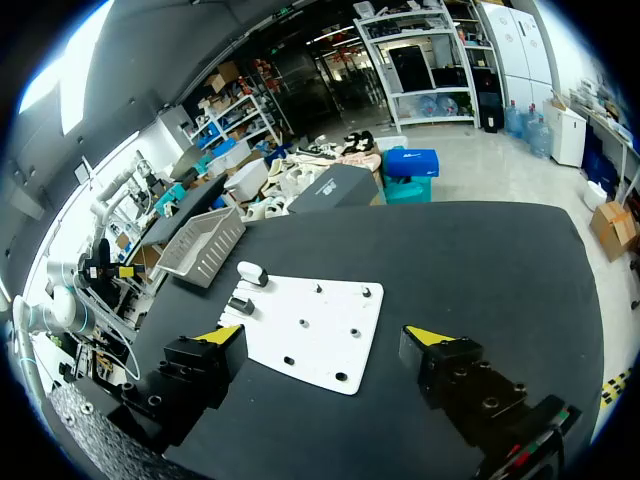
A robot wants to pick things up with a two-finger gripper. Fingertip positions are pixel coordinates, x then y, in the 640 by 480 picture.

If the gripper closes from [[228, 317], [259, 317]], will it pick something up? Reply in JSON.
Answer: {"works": false, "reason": "slips"}

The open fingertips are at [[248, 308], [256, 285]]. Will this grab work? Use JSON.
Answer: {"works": false, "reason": "finger_hits_object"}

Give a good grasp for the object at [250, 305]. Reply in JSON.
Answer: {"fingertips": [[240, 320], [250, 297]]}

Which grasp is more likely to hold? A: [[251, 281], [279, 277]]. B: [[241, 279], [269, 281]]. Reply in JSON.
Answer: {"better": "B", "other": "finger_hits_object"}

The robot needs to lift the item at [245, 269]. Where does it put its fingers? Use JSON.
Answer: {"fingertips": [[246, 290], [265, 265]]}

